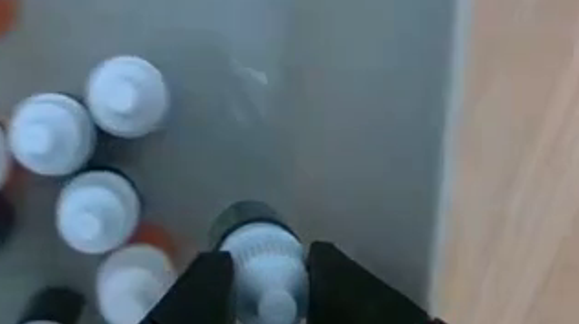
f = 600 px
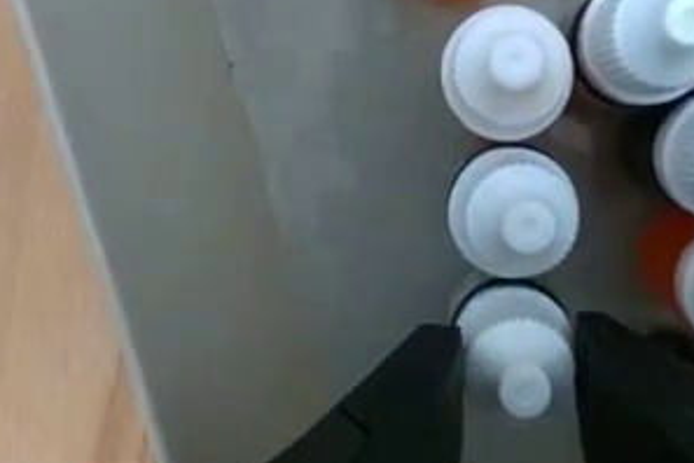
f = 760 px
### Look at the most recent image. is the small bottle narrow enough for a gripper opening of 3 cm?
yes

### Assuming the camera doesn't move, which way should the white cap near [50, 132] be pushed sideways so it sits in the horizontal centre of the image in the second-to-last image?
right

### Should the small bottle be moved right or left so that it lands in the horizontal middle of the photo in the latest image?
left

